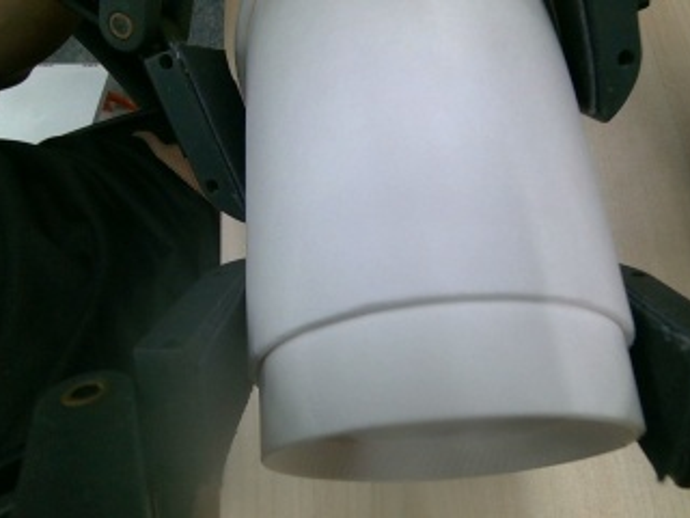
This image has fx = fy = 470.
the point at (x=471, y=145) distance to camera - 6 cm
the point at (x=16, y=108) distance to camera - 87 cm
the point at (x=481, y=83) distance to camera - 7 cm
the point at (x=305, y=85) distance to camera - 7 cm
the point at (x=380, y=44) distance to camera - 7 cm
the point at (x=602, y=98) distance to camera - 9 cm
